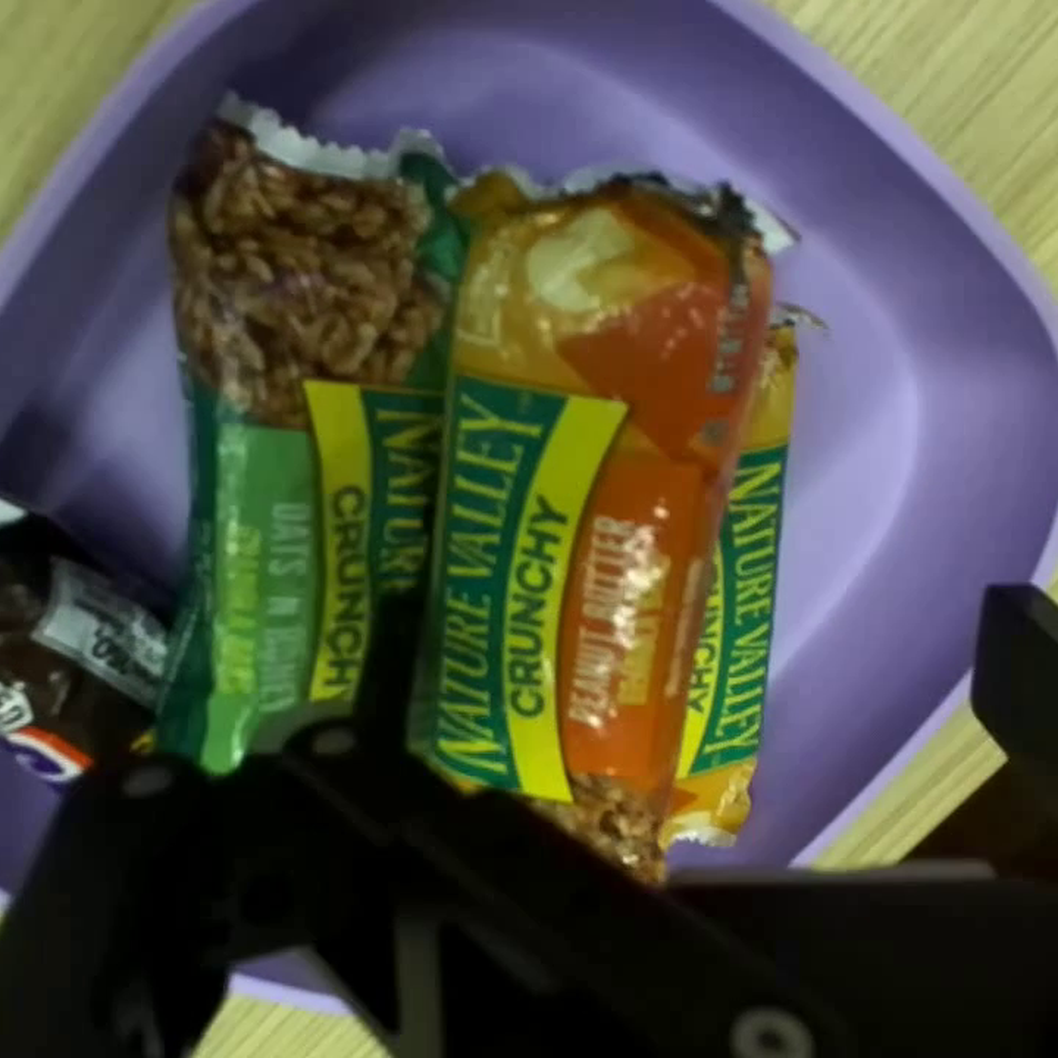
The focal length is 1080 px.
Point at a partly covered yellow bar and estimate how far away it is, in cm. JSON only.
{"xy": [753, 588], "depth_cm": 18.1}
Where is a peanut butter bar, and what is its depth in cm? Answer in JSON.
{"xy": [648, 588], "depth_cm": 15.1}
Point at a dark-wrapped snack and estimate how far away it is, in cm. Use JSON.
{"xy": [30, 632], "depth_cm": 15.4}
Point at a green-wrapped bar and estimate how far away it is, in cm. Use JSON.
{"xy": [257, 544], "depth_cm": 14.9}
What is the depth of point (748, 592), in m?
0.180
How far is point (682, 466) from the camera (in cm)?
14.6
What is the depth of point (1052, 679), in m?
0.142
